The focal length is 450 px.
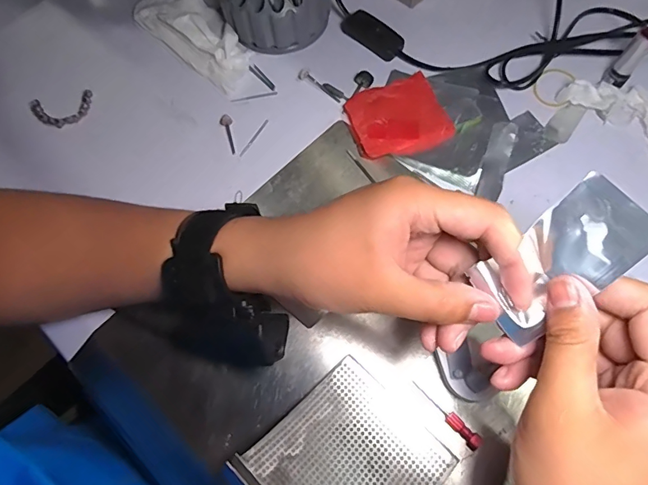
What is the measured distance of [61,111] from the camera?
16.29 inches

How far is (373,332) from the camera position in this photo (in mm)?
325

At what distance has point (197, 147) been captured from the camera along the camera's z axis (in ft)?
1.31

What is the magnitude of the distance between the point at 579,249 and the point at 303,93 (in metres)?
0.29

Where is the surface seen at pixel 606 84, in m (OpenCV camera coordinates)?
(0.252, -0.141, 0.391)

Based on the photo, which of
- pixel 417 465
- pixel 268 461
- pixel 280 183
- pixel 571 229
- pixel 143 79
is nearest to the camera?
pixel 571 229

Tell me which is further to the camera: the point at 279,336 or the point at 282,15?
the point at 282,15

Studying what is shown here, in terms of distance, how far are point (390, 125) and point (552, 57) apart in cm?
16.8

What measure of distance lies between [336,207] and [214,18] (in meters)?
0.32

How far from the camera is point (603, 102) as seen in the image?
375 mm

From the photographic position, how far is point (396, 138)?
0.39m

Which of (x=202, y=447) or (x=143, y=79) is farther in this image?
(x=143, y=79)

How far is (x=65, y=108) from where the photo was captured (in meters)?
0.41

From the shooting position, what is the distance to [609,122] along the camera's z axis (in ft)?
1.26

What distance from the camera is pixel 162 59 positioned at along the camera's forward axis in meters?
0.44

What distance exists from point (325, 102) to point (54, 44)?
0.27m

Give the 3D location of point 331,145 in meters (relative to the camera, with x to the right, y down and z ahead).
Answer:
(0.007, -0.085, 0.392)

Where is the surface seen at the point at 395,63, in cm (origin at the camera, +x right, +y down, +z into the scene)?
(6.9, -17.2, 42.5)

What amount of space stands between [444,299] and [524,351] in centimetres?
5.4

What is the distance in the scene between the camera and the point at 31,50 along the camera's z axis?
0.45 m

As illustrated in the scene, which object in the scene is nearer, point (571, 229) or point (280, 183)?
point (571, 229)

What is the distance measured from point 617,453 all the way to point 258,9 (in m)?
0.41

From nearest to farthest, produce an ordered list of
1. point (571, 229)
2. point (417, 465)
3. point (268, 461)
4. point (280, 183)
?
1. point (571, 229)
2. point (268, 461)
3. point (417, 465)
4. point (280, 183)
